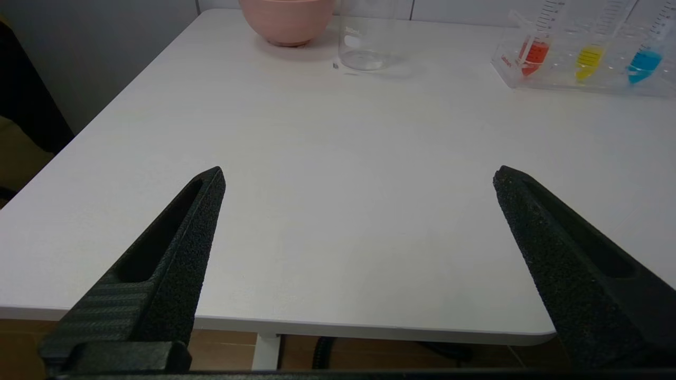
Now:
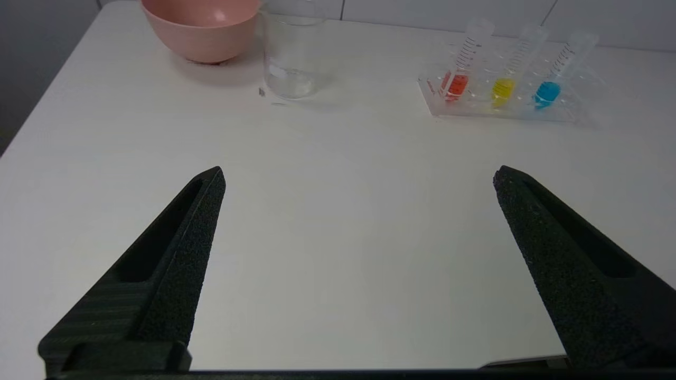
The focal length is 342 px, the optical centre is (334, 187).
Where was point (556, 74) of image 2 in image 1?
[655, 37]
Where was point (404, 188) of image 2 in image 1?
[483, 140]
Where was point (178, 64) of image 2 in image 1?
[261, 46]
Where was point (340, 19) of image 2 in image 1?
[410, 19]
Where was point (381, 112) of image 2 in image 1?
[455, 81]
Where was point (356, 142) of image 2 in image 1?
[429, 102]
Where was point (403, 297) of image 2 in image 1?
[490, 231]
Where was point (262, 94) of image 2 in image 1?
[335, 67]
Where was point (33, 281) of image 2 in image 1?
[126, 188]
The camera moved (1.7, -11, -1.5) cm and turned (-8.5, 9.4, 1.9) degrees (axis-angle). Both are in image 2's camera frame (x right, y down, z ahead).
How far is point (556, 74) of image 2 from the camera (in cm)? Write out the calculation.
In image 1: (655, 37)
Lens distortion: small
With the camera's turn undone = (655, 37) rotated by (8.5, -9.4, -1.9) degrees = (576, -13)
Disparity in y = -13 - 74 = -87 px
Pixels from centre = -13 - 187 = -200 px
Depth = (focal length * move down - pixels from centre * move ahead) / disparity = (342 * (-11) - (-200) * (-1.5)) / (-87) = (-3762 - 300) / (-87) = -4062 / (-87) = 46.7 cm
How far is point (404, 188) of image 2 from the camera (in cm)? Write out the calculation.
In image 1: (483, 140)
Lens distortion: small
With the camera's turn undone = (483, 140) rotated by (8.5, -9.4, -1.9) degrees = (421, 87)
Disparity in y = 87 - 188 = -101 px
Pixels from centre = 87 - 187 = -100 px
Depth = (focal length * move down - pixels from centre * move ahead) / disparity = (342 * (-11) - (-100) * (-1.5)) / (-101) = (-3762 - 150) / (-101) = -3912 / (-101) = 38.7 cm
